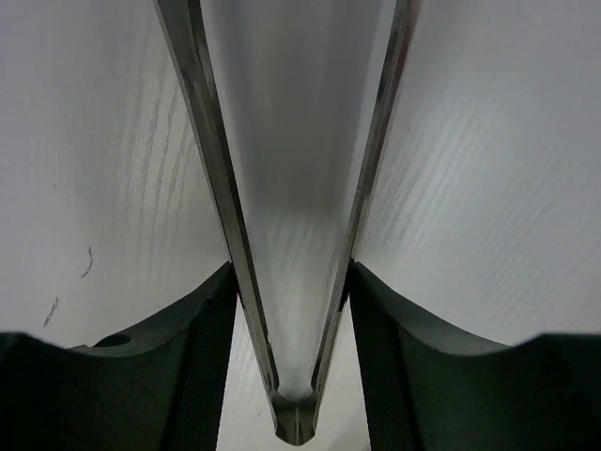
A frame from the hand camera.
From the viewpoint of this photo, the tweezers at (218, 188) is 0.135 metres away.
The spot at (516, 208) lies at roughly 0.142 metres from the camera.
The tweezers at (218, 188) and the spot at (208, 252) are 0.032 metres apart.
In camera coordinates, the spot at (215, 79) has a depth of 0.117 metres.
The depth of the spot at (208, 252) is 0.154 metres.
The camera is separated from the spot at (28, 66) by 0.115 metres.
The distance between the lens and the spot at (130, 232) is 0.149 metres.
